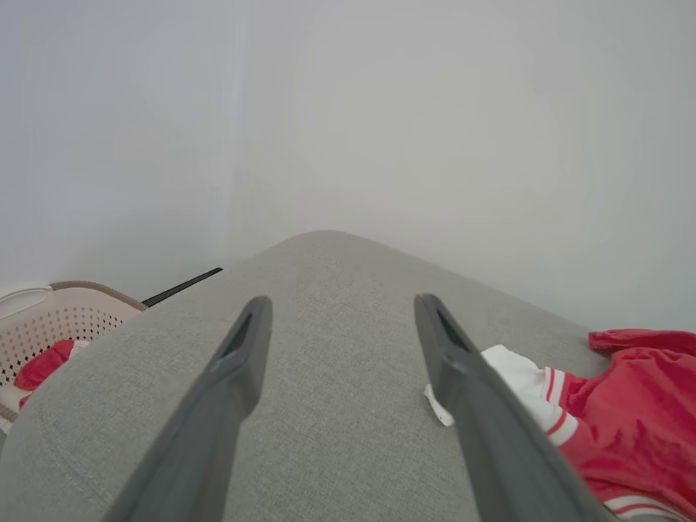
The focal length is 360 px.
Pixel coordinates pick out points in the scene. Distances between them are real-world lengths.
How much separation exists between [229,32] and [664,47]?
0.746 metres

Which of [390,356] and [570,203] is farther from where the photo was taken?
[570,203]

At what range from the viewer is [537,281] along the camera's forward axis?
66.9 cm

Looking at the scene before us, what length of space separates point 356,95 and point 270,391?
0.566m

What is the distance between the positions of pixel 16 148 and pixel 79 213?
0.143 meters

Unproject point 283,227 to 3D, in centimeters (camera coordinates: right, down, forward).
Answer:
(-15.3, -7.8, 83.1)

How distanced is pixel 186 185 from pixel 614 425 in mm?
804

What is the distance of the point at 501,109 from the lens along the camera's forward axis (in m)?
0.587

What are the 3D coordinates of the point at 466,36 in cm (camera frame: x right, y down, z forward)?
(19.4, -36.8, 56.6)

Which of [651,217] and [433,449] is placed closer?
[433,449]

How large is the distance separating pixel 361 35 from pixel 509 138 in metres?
0.317

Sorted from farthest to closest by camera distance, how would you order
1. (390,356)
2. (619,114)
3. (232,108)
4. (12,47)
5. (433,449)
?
(232,108) → (619,114) → (12,47) → (390,356) → (433,449)

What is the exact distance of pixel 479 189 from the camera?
646 mm

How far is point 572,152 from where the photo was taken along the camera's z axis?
57.5 cm

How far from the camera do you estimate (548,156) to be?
589mm

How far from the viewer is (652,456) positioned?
0.253m

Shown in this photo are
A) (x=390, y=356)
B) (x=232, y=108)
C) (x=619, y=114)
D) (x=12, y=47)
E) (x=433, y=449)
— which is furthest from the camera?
(x=232, y=108)

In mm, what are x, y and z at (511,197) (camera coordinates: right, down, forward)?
(290, -113, 632)

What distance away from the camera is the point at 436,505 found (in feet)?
0.775

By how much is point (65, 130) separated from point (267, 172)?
1.214 feet

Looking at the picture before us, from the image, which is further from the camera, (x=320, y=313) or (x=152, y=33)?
(x=152, y=33)

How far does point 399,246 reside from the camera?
73.8 centimetres

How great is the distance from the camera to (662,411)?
28.6 cm
